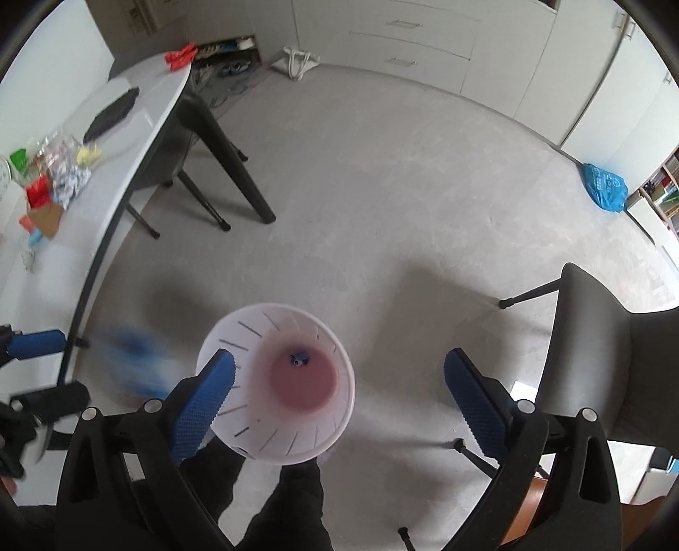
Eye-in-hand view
* **camera range to the spot at (452, 146) (cm):** 113.6
* **the spot at (452, 146)–the spot at (462, 343) distance (cm):** 97.6
* **the spot at (264, 165) z-depth (cm):** 113.6
* **the spot at (462, 343) camera depth (cm):** 83.9
* **camera range to the spot at (415, 204) (cm):** 102.7
* **the spot at (492, 314) z distance from camera (cm):** 86.4
